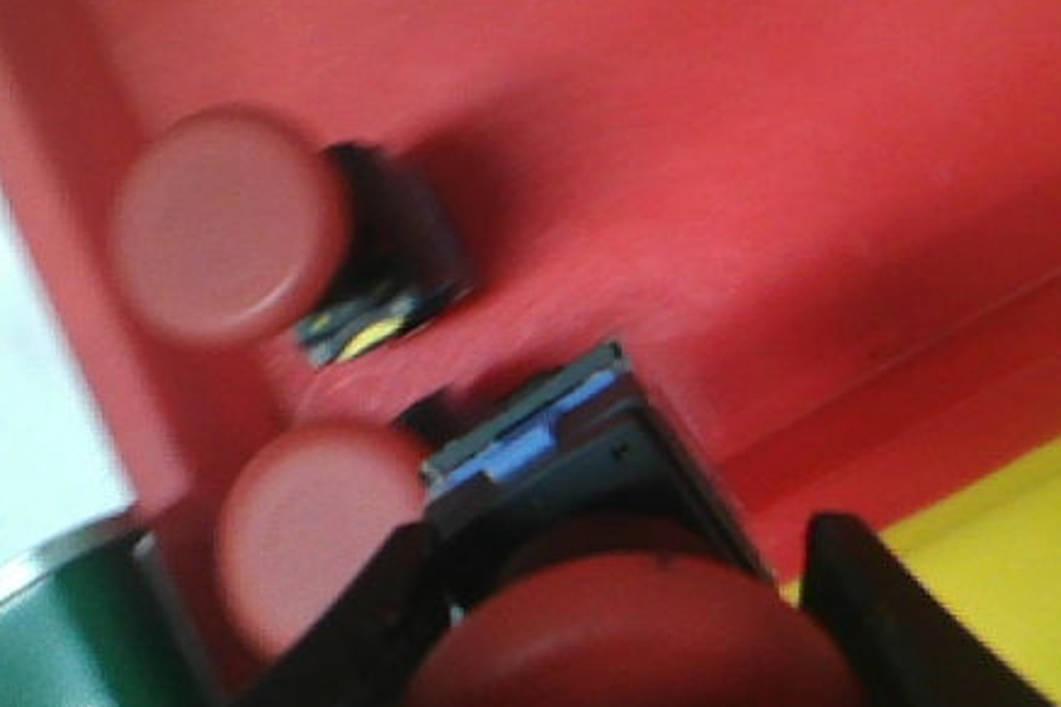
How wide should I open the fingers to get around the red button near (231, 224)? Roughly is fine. ~37 millimetres
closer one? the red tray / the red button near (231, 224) The red button
